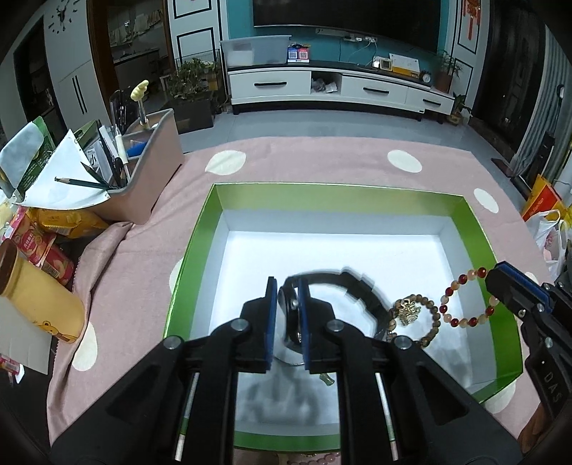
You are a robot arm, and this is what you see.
does the camera sit more than 55 cm from the spot at pixel column 272, row 265
True or false?
Answer: false
What's the 3D distance the spot at pixel column 257, row 101 to the spot at pixel column 217, row 344? Roughly is fine.
Answer: roughly 172 cm
Find the depth of the spot at pixel column 217, row 344. Roughly is fine.
Answer: roughly 7 cm
